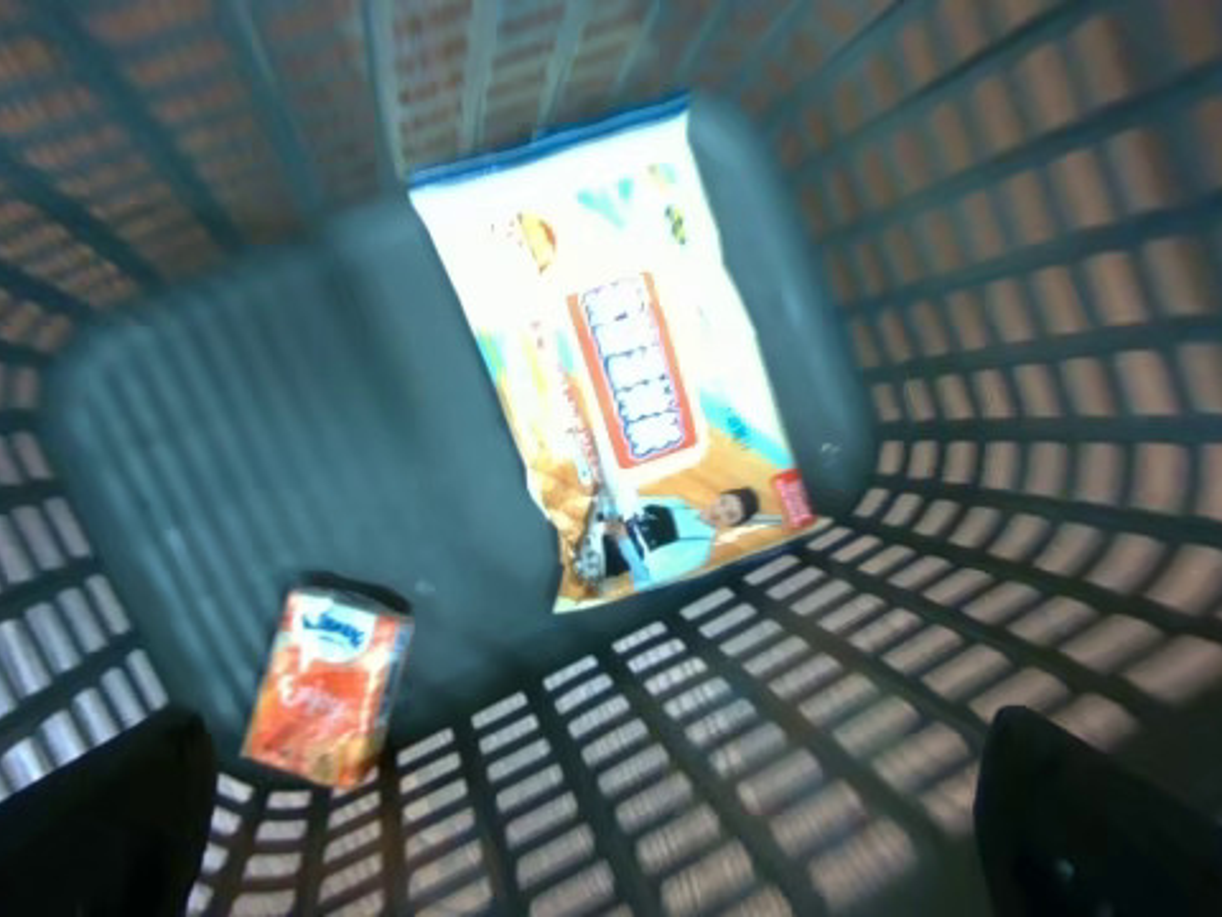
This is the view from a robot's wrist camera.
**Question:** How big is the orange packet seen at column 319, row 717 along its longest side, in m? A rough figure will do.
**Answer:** close to 0.08 m

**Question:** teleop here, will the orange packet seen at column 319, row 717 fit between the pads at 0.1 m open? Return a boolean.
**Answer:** true

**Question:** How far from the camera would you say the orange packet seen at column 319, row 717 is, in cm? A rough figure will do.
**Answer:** I'd say 35 cm.

